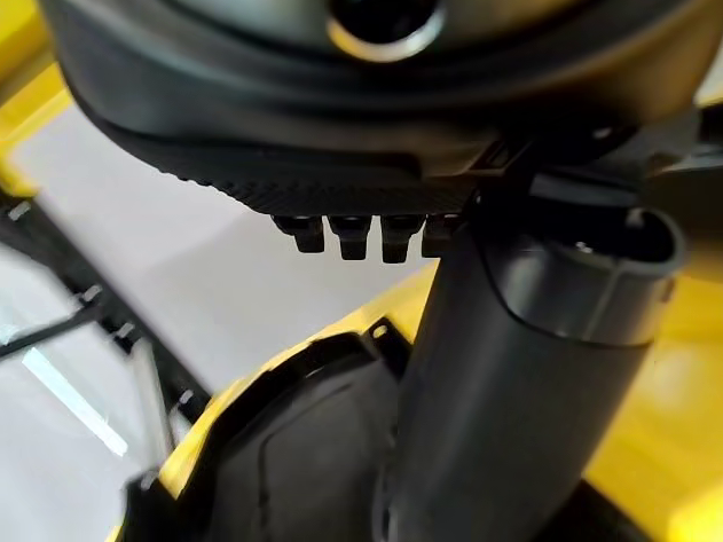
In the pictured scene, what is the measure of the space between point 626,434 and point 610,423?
98 mm

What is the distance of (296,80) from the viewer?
1.82 inches

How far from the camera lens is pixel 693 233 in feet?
0.458

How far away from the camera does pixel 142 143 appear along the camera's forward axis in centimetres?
5.6

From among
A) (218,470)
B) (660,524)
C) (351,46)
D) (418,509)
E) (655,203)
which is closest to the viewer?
(351,46)

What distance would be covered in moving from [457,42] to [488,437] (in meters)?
0.060

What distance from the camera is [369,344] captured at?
0.855 feet

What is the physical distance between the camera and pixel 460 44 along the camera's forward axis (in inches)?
1.65

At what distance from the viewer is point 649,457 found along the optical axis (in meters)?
0.119

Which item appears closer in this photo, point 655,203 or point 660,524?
point 660,524

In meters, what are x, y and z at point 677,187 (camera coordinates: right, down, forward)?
(0.133, -0.035, 0.142)

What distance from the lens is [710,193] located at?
0.445ft

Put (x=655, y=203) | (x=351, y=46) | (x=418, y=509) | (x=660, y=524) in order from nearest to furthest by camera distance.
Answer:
(x=351, y=46) < (x=418, y=509) < (x=660, y=524) < (x=655, y=203)

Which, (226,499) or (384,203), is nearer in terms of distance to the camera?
(384,203)

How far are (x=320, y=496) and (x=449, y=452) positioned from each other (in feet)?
0.391

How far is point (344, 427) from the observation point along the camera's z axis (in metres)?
0.185

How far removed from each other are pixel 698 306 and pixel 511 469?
0.510ft

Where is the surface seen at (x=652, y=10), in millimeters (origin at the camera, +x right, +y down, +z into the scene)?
(32, -29, 38)

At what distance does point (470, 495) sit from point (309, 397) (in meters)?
0.171

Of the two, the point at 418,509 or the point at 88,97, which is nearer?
the point at 88,97

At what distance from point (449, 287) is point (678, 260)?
3.2 cm

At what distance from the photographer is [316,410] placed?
0.687 feet

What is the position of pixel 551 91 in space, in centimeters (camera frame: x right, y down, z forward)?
(2.4, -2.3, 4.4)
